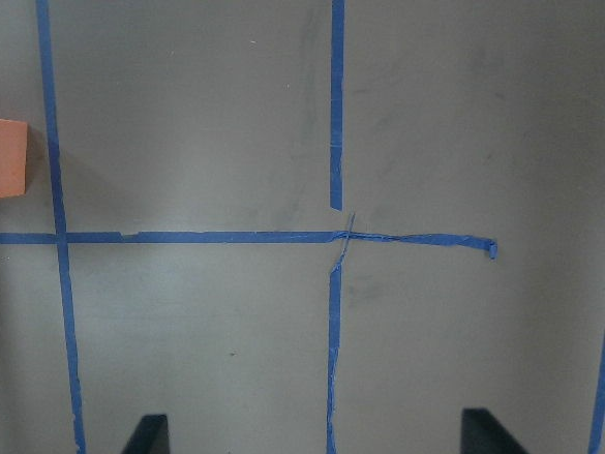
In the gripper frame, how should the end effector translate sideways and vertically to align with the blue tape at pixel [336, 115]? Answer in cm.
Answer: 3.5 centimeters right / 14.3 centimeters up
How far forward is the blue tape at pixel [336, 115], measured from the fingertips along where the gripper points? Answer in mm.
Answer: 249 millimeters
